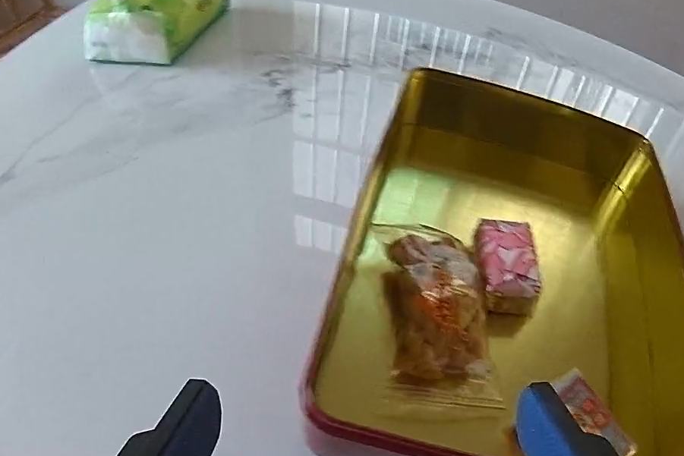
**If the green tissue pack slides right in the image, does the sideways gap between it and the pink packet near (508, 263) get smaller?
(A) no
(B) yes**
(B) yes

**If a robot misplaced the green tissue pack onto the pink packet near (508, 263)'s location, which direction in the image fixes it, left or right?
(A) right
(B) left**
(B) left

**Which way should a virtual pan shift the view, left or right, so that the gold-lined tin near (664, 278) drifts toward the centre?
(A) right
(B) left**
(A) right

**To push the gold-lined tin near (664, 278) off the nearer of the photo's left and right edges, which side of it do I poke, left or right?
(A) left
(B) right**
(A) left

